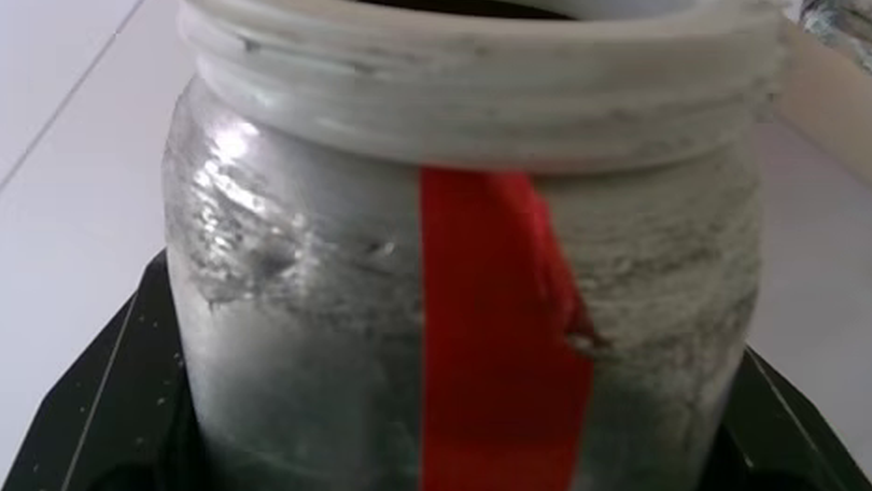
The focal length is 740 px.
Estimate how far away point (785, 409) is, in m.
0.07
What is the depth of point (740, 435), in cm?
6.1
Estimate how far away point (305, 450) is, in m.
0.06
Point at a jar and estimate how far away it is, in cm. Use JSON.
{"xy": [323, 66], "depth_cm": 5.2}
